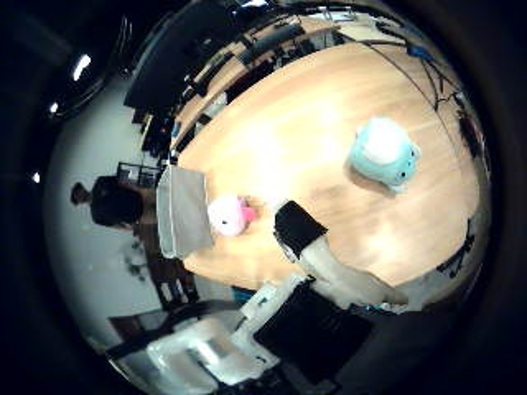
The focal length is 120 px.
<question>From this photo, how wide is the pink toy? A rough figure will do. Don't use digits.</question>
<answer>Five inches.</answer>
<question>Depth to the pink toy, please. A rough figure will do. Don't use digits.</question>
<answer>Twelve inches.</answer>
